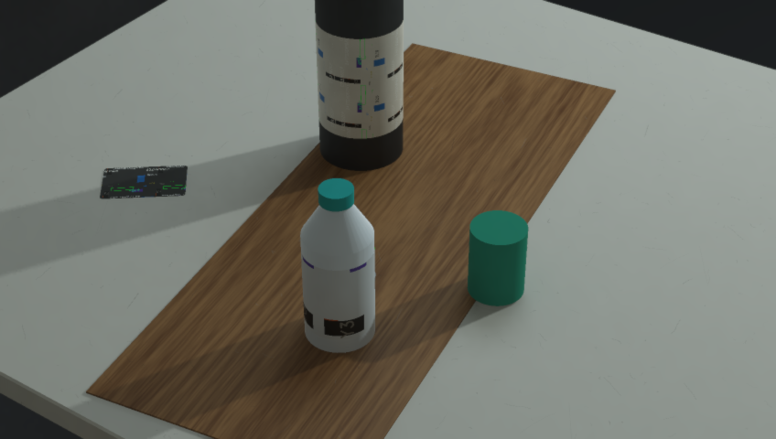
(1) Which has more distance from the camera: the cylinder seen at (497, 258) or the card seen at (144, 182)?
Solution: Of the card seen at (144, 182) and the cylinder seen at (497, 258), the one farther from the camera is the card.
